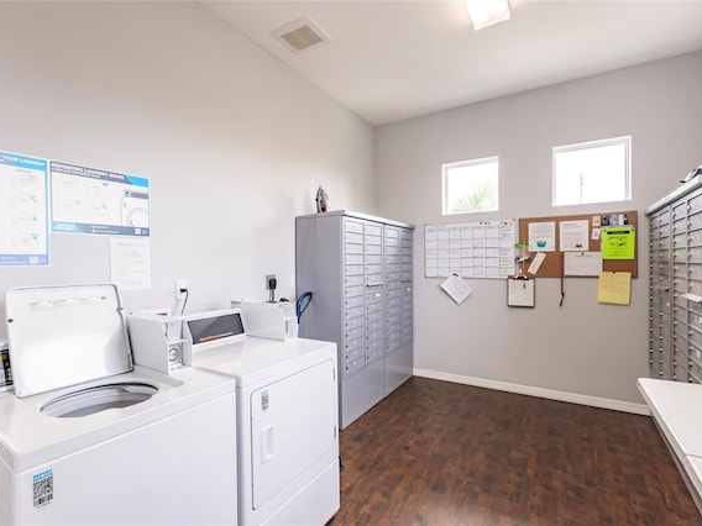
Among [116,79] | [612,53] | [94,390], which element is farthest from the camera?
[612,53]

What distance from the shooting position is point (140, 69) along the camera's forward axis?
1.99 metres

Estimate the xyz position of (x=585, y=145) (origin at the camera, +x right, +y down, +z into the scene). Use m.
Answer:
(2.16, -1.09, 3.31)

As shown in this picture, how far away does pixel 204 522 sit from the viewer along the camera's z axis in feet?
4.18

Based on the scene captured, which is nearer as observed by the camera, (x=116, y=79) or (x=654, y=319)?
(x=116, y=79)

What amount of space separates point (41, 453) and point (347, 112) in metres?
3.75

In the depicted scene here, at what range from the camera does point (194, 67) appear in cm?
227

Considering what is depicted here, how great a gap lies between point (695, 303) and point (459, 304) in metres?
2.07

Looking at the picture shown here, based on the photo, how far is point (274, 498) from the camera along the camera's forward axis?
1.54 m

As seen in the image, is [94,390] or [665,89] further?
[665,89]

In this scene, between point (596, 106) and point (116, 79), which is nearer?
point (116, 79)

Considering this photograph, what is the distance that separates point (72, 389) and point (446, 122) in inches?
154

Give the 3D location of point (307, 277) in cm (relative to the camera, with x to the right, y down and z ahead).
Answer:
(-37, 12, 306)

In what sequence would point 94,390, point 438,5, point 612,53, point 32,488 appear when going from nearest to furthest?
1. point 32,488
2. point 94,390
3. point 438,5
4. point 612,53

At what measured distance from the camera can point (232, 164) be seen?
2.53 m

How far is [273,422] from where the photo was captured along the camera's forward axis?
5.06ft

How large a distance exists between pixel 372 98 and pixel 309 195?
1259 millimetres

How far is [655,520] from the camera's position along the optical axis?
184 centimetres

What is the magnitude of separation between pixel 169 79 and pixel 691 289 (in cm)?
322

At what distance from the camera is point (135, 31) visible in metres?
1.96

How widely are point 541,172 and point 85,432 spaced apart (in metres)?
3.81

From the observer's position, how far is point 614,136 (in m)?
3.16

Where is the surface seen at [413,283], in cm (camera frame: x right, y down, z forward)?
(72, 24, 414)
